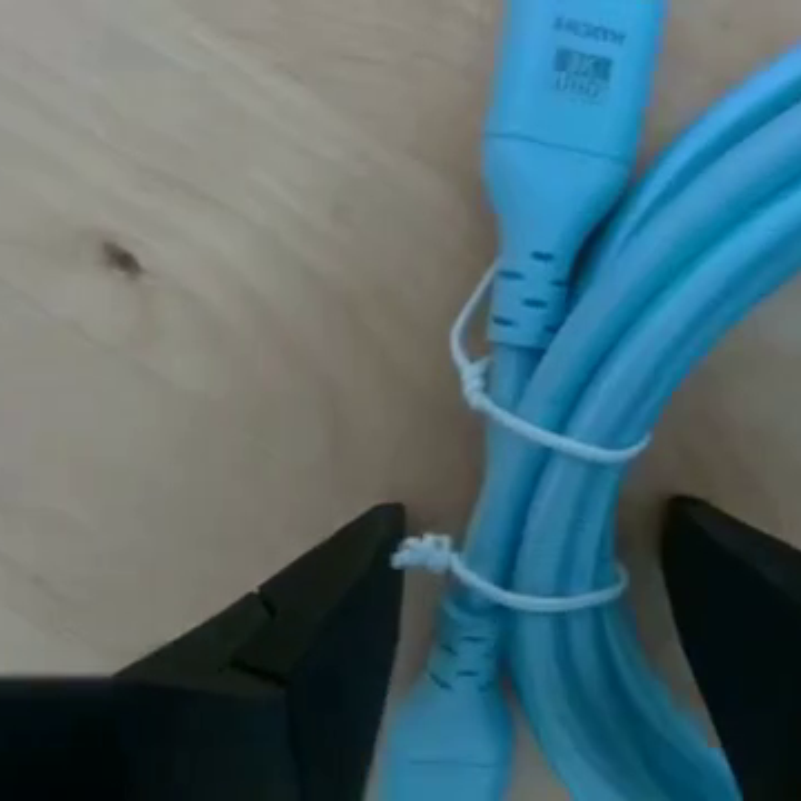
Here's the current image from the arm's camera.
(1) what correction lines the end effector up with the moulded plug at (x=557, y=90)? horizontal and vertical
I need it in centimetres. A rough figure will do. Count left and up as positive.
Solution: [0, 6]
